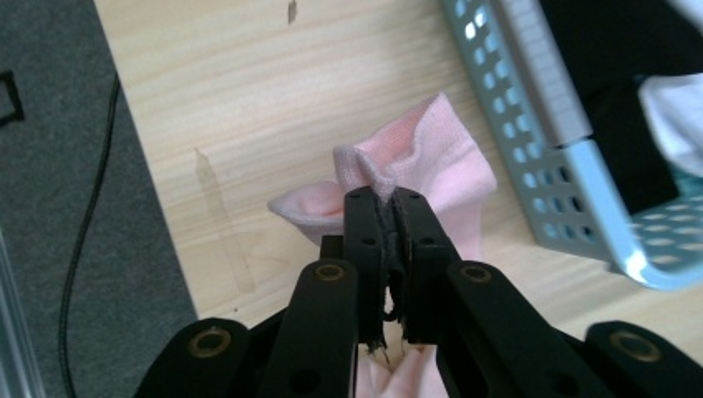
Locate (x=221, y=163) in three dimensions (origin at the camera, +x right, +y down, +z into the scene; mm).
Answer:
(-76, -21, 213)

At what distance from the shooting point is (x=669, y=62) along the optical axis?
0.671ft

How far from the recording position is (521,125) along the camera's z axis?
0.186 meters

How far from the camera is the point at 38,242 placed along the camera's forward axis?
0.810 metres

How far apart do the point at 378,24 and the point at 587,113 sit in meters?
0.135

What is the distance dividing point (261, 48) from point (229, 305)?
0.509 ft

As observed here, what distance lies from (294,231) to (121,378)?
0.858m

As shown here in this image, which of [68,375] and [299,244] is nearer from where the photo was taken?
[299,244]

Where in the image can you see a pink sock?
[431,156]

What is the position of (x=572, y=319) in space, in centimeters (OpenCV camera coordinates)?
(13.7, 7.4, 21.8)

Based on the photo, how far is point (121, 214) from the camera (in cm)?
82.3

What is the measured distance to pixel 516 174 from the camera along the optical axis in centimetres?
20.9

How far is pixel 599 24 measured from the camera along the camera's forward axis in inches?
8.27

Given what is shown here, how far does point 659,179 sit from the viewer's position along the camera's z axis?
0.700 feet

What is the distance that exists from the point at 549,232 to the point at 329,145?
0.447 feet

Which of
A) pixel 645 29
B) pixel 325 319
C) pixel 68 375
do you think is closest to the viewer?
pixel 325 319

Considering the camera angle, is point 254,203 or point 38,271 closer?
point 254,203

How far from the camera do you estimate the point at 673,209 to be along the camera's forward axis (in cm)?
19.8
